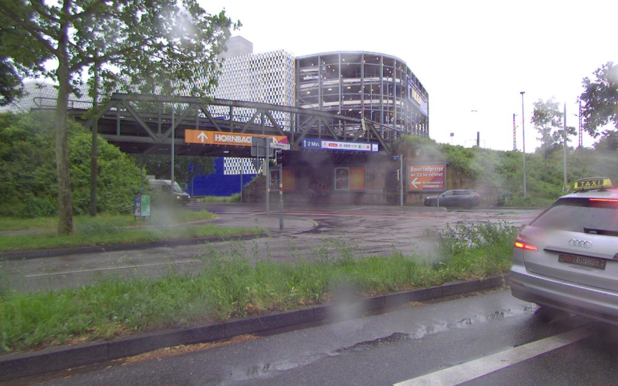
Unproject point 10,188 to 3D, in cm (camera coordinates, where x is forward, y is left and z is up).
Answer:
(2049, 1506, 24)

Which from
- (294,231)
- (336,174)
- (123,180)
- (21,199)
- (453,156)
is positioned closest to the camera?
(294,231)

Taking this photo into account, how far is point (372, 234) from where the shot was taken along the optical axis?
13.0 metres

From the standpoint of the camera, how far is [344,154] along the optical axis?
149ft

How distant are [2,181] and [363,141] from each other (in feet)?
96.4

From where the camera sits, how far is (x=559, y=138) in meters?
46.2

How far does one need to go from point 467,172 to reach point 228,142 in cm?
2282

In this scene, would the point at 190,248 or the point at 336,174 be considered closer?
the point at 190,248

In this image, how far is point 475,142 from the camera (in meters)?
48.0

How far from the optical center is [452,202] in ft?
112

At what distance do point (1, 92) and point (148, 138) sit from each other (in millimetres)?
12742

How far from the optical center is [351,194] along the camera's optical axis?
43901 mm

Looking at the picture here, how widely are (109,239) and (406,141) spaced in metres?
34.7

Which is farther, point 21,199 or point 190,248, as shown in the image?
point 21,199

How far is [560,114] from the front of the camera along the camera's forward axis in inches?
1570

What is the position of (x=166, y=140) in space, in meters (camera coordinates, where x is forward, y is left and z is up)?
(31.61, 11.18, 4.00)

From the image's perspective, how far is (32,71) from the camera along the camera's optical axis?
13391 millimetres

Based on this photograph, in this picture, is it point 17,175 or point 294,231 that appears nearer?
point 294,231

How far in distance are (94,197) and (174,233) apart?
11.8 m

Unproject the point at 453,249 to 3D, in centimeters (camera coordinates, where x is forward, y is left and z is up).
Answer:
(737, -265, -98)

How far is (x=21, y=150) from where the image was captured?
73.5 ft

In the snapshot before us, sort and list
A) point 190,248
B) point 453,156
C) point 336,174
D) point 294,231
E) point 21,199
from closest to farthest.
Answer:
point 190,248
point 294,231
point 21,199
point 453,156
point 336,174

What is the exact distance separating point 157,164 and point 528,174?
51.9 metres
